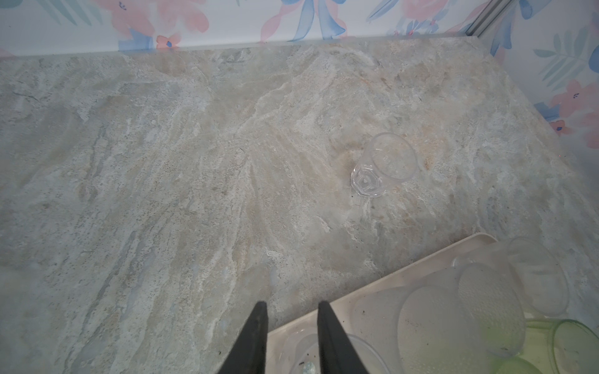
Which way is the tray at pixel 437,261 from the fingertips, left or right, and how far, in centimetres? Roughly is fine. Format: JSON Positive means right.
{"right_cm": 20}
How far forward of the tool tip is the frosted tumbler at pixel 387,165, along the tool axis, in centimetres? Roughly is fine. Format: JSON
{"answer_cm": 26}
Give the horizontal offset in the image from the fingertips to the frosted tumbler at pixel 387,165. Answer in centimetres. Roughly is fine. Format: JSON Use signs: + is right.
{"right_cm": 15}
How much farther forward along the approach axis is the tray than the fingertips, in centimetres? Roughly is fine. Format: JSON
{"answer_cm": 16}
